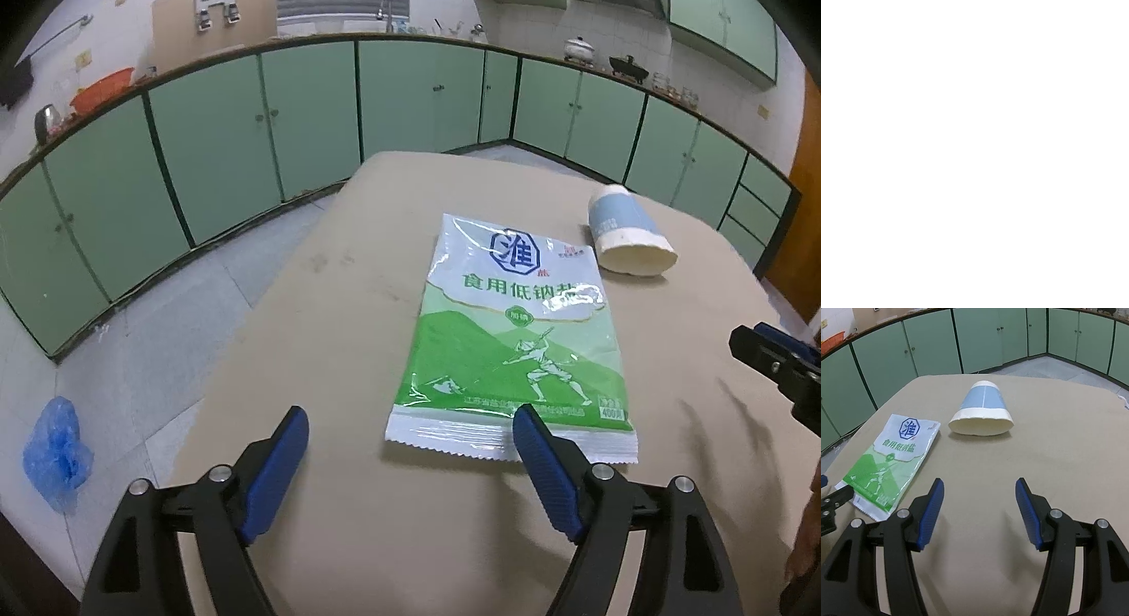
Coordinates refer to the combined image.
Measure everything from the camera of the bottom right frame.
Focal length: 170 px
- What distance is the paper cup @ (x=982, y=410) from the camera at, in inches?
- 8.2 in
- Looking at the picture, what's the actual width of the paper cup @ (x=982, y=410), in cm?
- 8.4 cm
